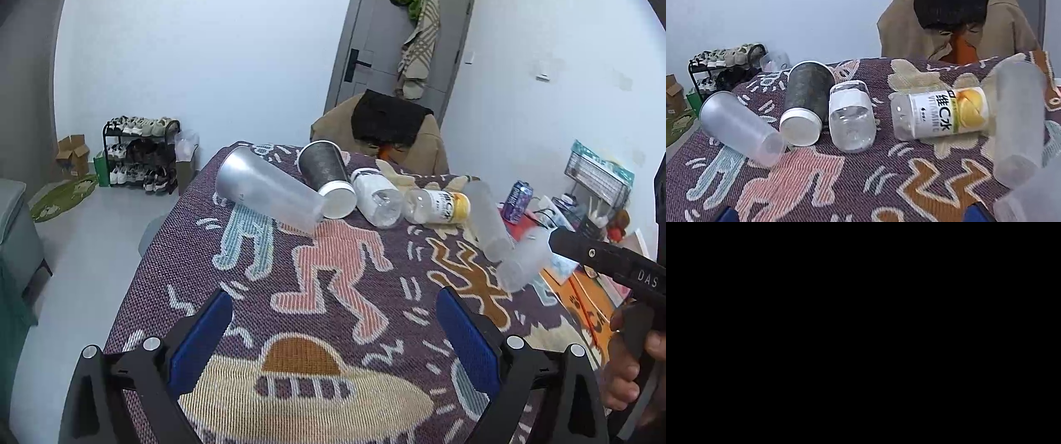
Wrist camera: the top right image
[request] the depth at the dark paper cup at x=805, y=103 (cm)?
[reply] ~41.1 centimetres
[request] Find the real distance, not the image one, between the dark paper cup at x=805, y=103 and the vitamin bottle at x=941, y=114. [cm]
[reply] ~19.4 centimetres
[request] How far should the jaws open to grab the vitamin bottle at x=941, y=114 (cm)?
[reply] ~5.9 centimetres
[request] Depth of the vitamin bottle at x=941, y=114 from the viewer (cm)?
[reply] ~35.2 centimetres
